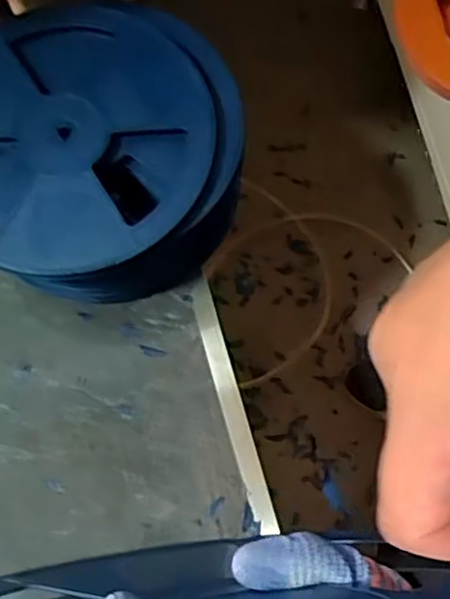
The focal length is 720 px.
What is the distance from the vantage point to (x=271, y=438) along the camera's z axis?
1.219m

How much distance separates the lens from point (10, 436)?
0.838 m

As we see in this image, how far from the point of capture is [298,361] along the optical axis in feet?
4.144

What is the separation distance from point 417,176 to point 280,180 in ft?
0.852

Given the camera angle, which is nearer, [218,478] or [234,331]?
[218,478]

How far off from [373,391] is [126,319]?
521 mm

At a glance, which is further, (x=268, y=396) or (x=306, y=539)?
(x=268, y=396)

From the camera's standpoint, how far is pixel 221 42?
1.483m

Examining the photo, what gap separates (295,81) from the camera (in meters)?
1.442

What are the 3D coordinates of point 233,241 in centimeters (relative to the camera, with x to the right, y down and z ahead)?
(1.8, -10.2, 134.3)

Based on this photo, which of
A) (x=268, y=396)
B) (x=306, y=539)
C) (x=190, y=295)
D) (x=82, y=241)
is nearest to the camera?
(x=306, y=539)

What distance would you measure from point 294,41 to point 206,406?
88.8 cm

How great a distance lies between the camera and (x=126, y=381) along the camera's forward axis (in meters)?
0.858

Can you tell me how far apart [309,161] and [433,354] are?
4.138ft

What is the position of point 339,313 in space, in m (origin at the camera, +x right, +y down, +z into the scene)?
(0.204, 0.027, 1.278)

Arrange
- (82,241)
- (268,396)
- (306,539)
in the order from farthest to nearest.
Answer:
(268,396), (82,241), (306,539)

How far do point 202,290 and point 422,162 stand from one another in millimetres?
658

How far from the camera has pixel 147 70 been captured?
83.7 centimetres

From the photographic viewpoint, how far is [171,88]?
830mm

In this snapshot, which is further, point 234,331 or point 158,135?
point 234,331

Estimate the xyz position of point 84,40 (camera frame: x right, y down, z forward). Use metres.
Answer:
(-0.151, -0.282, 0.862)

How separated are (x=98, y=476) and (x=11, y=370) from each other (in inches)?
6.56

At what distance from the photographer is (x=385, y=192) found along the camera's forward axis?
1.359 m
